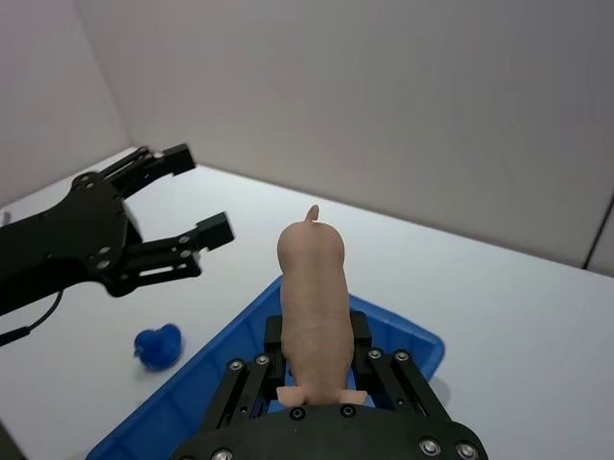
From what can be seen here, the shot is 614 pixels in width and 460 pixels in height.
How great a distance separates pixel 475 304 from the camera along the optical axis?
0.435 m

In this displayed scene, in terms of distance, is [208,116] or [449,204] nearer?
[449,204]

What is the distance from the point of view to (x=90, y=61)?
0.837 meters

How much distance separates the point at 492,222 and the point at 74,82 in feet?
2.901

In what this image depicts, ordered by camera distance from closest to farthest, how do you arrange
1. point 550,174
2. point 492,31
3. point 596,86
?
1. point 596,86
2. point 492,31
3. point 550,174

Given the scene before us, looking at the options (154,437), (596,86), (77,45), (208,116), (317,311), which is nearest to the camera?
(317,311)

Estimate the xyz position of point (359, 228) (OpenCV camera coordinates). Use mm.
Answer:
(82, -3, 575)

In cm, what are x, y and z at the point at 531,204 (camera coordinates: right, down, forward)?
(27.8, -3.2, 46.2)

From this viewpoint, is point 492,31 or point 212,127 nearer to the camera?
point 492,31

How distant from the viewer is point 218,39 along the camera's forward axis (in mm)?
621

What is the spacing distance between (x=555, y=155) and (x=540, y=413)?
0.269 meters

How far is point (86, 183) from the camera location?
0.238 meters

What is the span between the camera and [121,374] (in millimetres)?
421

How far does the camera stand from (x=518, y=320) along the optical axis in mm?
409

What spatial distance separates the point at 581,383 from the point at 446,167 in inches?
11.19

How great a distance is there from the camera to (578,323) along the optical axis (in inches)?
15.61

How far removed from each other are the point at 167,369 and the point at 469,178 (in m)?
0.437

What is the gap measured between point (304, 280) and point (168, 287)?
0.417 m

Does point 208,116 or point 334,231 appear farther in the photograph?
point 208,116

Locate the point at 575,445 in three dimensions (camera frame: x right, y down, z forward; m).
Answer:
(0.221, 0.176, 0.307)

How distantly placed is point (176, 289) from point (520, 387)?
0.419 metres

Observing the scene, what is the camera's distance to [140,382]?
16.11 inches

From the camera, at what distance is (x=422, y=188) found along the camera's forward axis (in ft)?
1.786
